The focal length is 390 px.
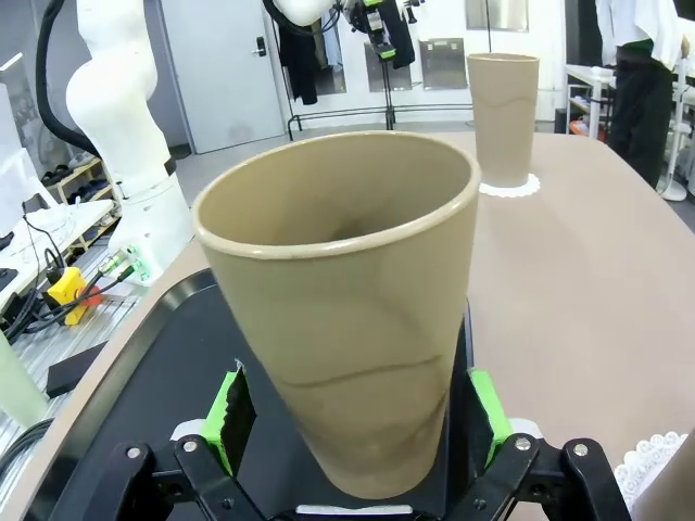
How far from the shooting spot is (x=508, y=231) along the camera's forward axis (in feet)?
1.217

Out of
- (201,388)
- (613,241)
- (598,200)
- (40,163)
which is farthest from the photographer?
(40,163)

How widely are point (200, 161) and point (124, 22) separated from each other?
3623mm

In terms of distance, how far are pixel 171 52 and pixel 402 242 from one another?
173.52 inches

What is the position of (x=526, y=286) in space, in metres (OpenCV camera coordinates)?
(0.141, 0.012, 0.301)

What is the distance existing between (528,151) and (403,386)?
401 mm

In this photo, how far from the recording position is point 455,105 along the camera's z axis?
11.527 ft

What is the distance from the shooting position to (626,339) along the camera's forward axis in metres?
0.236

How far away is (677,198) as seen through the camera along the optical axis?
1.914 meters

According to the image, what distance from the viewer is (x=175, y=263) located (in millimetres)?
405

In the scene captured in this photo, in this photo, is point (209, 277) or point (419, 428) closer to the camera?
point (419, 428)

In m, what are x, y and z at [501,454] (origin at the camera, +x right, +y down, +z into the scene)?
(0.036, 0.045, 0.085)

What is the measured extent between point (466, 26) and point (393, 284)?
3860 mm

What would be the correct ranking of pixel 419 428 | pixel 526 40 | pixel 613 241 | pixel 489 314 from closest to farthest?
pixel 419 428 → pixel 489 314 → pixel 613 241 → pixel 526 40

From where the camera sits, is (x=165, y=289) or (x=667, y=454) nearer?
(x=667, y=454)

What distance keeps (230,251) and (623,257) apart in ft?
1.185

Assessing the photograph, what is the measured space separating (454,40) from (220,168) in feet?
8.108

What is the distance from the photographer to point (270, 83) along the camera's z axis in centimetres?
353.8

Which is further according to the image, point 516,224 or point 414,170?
point 516,224

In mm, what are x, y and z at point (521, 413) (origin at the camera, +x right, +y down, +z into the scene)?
(100, 84, 209)

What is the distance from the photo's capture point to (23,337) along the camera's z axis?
55.7 cm

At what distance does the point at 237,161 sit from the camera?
346.9 centimetres

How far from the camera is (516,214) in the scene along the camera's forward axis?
1.300ft
